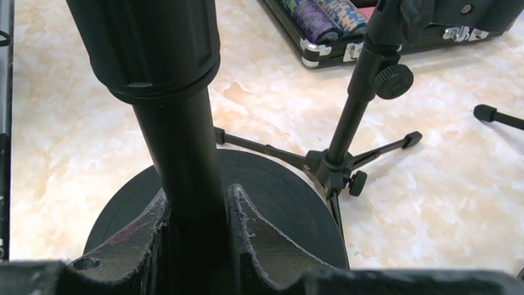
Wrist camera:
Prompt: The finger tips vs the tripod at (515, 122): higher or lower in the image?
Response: Lower.

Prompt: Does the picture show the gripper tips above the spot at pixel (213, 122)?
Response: No.

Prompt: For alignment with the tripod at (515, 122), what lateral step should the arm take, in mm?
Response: Right 301 mm.

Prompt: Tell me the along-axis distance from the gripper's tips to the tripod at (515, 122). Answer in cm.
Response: 16.5 cm.

